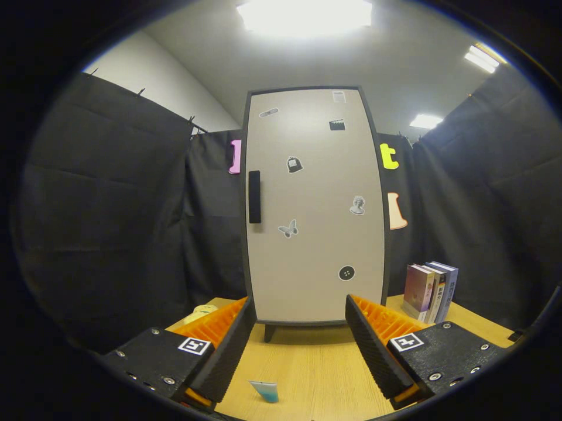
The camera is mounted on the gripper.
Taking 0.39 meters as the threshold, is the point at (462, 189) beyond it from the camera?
Yes.
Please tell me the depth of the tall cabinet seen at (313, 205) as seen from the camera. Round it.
47 centimeters from the camera.
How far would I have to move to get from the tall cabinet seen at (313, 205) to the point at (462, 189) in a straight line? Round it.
About 111 centimeters apart.
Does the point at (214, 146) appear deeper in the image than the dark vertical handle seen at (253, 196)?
Yes.
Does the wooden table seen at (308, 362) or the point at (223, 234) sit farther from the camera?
The point at (223, 234), it's more distant.
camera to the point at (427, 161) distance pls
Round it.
117 centimeters or so.
